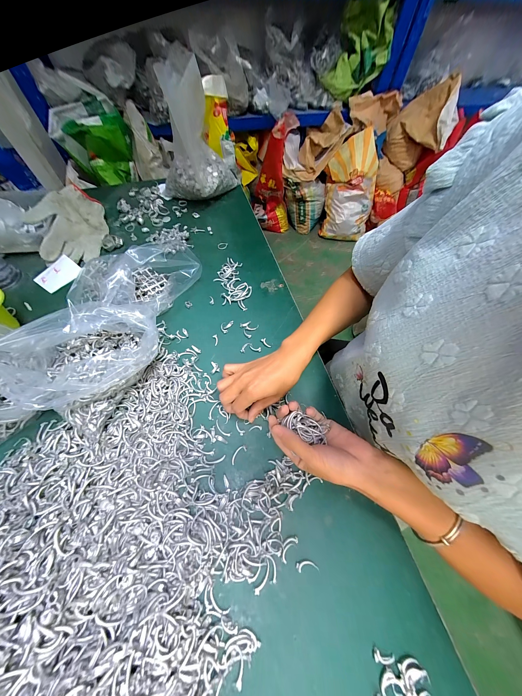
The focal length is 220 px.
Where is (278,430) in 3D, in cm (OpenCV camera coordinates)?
(2.1, 9.8, 26.1)

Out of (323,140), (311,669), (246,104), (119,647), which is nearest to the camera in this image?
(119,647)

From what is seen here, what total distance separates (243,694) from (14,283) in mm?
683

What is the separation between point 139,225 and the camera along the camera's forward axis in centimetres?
51.9

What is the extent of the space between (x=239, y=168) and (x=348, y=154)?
0.707 metres

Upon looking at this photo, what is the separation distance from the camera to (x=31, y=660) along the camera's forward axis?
0.607ft

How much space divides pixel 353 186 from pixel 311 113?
0.528 meters

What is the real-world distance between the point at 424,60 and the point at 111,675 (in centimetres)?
264.2

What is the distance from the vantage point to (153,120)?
113.6cm

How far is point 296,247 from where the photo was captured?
1.620 meters

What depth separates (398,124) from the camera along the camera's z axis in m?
1.294

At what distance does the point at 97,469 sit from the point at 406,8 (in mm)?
2310

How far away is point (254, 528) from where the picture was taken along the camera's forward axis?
266 mm

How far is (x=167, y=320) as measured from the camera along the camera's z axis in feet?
1.319

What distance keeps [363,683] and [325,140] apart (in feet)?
6.765

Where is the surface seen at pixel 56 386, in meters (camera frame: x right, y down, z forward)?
(-0.265, 0.050, 0.287)

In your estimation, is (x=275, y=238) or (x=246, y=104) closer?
(x=246, y=104)

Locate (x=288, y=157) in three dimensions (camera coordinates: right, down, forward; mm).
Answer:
(179, -1232, 1430)

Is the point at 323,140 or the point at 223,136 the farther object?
the point at 323,140

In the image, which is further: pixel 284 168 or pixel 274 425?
pixel 284 168

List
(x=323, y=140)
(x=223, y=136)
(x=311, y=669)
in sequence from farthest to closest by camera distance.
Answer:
(x=323, y=140)
(x=223, y=136)
(x=311, y=669)

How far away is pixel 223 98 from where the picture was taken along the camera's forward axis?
1054 millimetres

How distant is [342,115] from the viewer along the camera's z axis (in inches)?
54.26
